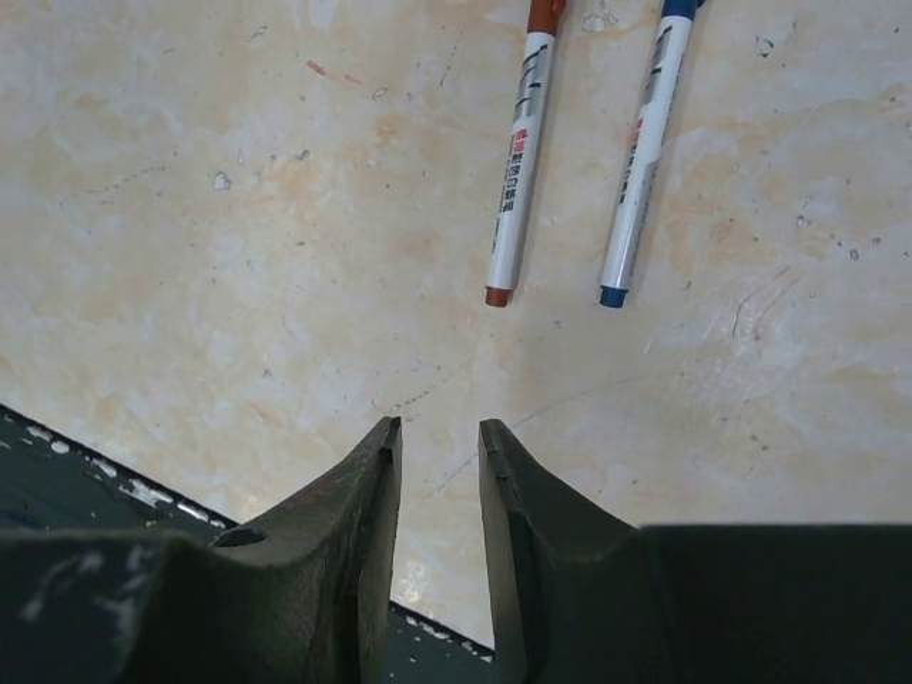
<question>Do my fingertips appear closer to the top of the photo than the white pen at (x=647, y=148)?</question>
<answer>No</answer>
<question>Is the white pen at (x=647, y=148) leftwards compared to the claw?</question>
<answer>No</answer>
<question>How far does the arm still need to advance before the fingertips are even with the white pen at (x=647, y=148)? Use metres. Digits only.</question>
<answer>0.096</answer>
